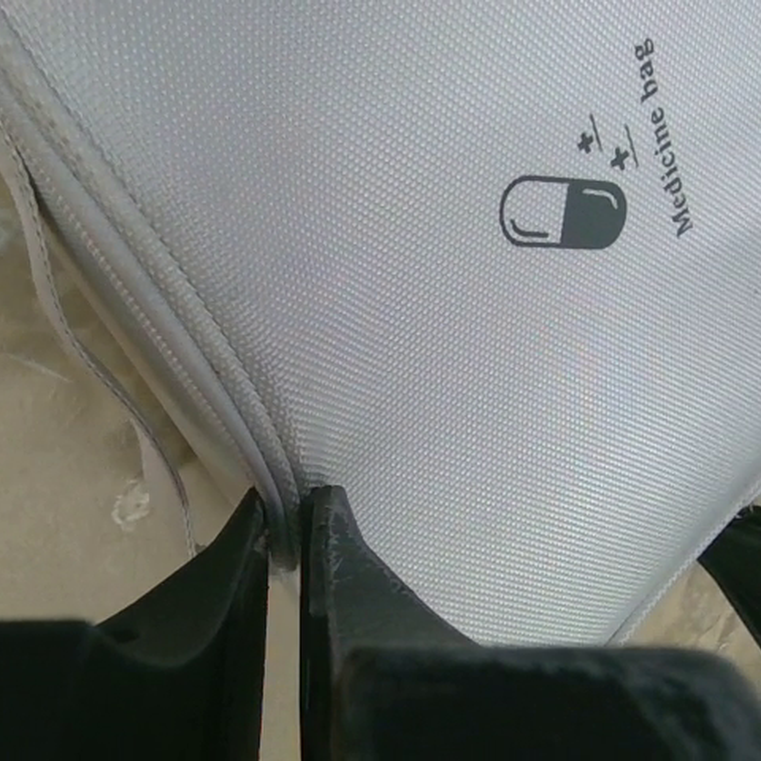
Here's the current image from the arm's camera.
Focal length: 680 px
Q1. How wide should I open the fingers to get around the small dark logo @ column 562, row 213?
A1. 1.6 cm or so.

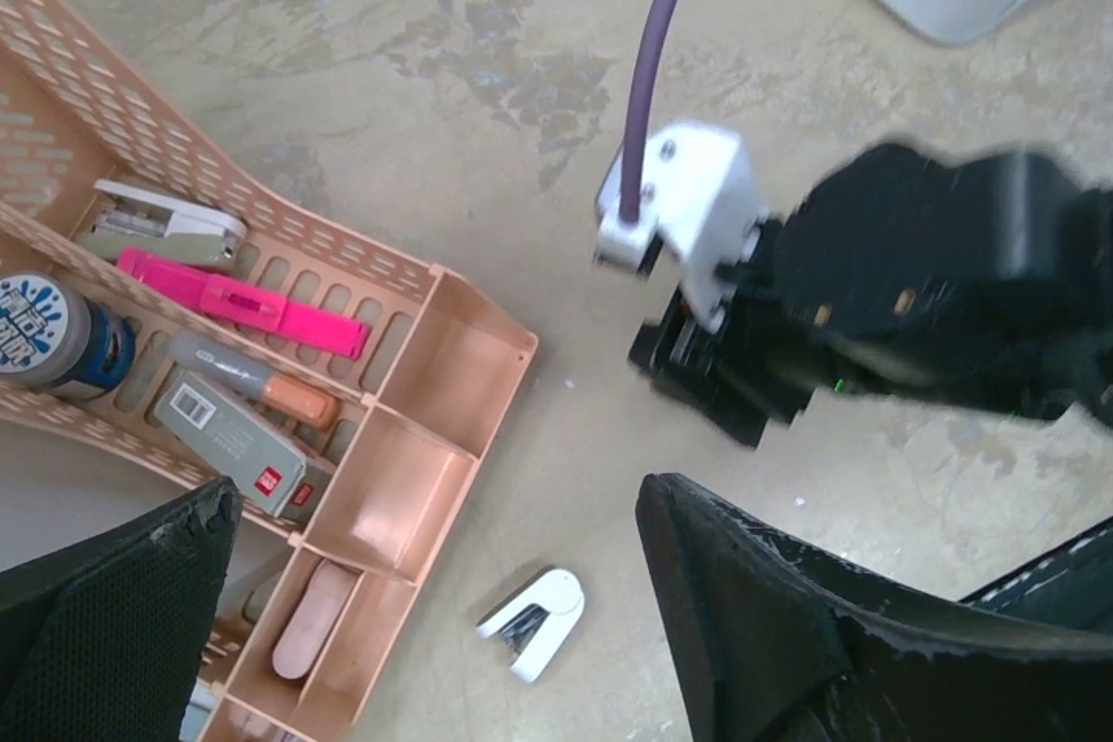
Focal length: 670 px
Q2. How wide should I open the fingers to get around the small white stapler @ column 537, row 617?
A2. 5.3 cm or so.

